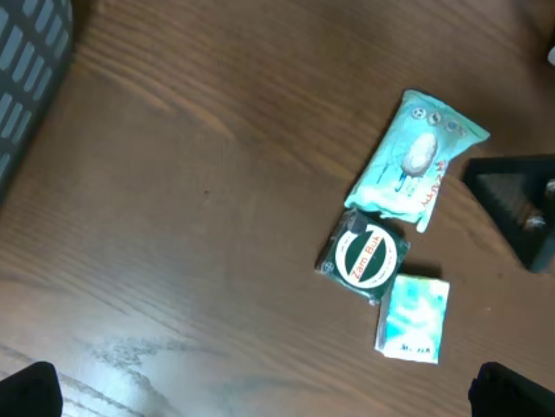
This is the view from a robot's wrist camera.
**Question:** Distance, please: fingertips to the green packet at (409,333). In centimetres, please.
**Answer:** 31.4 cm

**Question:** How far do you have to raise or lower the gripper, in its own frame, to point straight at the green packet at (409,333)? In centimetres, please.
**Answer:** 16.9 cm down

